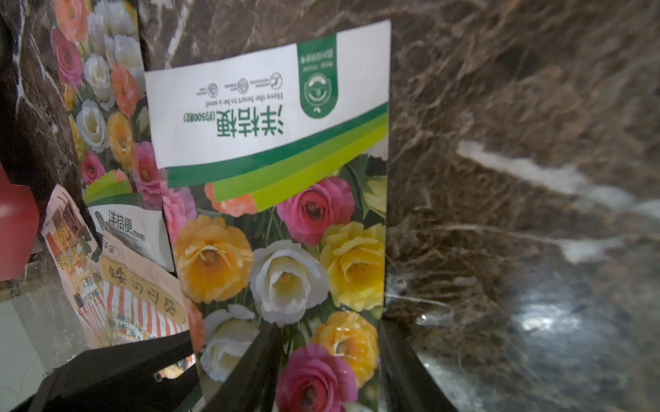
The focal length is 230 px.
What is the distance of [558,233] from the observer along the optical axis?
65 mm

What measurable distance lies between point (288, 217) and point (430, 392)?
0.224 feet

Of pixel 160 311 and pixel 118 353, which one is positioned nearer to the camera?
pixel 118 353

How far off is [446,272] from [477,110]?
0.049m

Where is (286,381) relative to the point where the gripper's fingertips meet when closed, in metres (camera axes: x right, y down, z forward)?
(-0.018, 0.019, 0.002)

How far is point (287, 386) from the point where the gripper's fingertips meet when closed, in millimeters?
27

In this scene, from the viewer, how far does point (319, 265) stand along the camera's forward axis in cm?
9.3

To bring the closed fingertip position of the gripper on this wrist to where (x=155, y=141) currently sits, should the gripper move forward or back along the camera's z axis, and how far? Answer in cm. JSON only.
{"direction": "forward", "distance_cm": 2.3}

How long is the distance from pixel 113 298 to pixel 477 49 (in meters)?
0.290

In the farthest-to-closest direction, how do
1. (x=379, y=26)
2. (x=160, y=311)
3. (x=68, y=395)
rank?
(x=160, y=311), (x=68, y=395), (x=379, y=26)

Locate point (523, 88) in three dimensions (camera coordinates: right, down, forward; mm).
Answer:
(52, -29, 61)

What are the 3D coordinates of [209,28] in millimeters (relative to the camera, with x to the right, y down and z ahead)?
(-53, -74, 104)

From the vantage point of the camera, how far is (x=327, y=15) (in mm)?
80

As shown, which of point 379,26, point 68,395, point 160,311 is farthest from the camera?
point 160,311

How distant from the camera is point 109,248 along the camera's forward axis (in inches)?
7.27

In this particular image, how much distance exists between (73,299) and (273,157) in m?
0.343

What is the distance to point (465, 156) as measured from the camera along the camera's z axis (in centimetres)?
7.0

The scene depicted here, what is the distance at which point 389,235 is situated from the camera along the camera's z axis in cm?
8.7

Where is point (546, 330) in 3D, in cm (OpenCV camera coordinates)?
(6.6, 3.6, 7.0)

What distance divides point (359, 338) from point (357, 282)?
0.84 inches

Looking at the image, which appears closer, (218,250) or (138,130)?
(218,250)

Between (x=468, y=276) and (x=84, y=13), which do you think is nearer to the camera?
(x=468, y=276)

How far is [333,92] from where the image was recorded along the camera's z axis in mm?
83

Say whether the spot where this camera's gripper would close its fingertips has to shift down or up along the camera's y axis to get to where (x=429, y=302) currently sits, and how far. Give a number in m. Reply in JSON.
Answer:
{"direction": "up", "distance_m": 0.017}

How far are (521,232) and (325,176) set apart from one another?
64 millimetres

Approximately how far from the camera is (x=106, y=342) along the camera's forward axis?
24.5 cm

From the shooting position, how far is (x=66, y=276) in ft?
0.850
